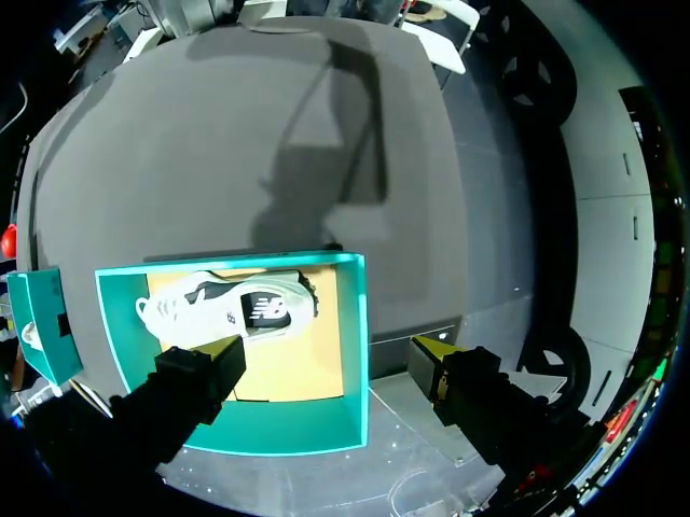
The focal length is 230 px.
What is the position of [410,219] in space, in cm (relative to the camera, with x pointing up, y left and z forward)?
(6.9, -13.7, 40.1)

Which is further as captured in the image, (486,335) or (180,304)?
(486,335)

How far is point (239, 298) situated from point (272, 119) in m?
0.32

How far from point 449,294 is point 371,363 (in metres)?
0.21

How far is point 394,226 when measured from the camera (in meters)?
0.40

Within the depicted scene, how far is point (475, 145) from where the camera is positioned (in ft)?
4.20

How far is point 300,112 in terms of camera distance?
0.36m

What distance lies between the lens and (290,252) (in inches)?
14.27

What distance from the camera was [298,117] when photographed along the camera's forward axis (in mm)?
356

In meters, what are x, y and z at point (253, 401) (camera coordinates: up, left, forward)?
(-0.282, 0.159, 0.359)

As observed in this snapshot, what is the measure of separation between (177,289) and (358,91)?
0.49 metres

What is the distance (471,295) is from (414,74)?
4.484 ft

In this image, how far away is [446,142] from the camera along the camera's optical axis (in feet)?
1.35

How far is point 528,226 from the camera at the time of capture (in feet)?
4.64

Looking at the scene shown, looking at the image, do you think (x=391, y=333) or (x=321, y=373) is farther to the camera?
(x=391, y=333)

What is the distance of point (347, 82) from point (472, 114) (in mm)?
1563

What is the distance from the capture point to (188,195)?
33.1cm

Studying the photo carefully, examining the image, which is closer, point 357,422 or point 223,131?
point 357,422

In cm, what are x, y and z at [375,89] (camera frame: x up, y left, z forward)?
(34.7, -8.3, 37.7)

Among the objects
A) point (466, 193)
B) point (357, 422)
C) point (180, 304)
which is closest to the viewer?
point (180, 304)

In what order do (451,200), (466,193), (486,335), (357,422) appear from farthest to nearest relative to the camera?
(486,335), (466,193), (451,200), (357,422)

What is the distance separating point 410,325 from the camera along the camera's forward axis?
41.3cm

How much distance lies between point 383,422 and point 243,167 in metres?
0.61
